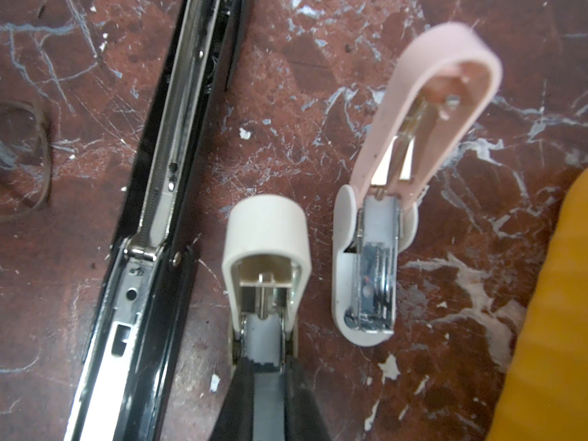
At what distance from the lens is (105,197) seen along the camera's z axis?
120mm

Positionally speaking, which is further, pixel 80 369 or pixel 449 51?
pixel 80 369

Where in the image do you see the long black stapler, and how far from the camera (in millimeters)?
(160, 210), 100 millimeters

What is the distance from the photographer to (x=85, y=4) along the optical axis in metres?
0.13

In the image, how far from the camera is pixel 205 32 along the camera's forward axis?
104 mm

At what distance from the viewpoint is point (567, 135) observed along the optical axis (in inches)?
6.02

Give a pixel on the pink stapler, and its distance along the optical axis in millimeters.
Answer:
[439, 65], 69 millimeters

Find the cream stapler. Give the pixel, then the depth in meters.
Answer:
(265, 230), 0.061 meters

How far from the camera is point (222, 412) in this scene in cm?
6.7

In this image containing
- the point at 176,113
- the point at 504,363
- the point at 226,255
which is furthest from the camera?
the point at 504,363

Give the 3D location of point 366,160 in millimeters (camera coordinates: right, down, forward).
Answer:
(26, -21, 100)

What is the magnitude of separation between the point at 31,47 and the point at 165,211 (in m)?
0.12

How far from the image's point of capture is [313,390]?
0.412 ft

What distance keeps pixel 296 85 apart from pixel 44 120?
0.418 feet

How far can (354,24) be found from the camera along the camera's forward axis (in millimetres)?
144

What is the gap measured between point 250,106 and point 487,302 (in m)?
0.15

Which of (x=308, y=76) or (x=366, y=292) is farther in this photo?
(x=308, y=76)

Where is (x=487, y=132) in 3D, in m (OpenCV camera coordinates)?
(0.099, -0.042, 0.148)

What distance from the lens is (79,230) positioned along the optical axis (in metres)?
0.12

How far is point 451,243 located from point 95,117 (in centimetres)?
18.8
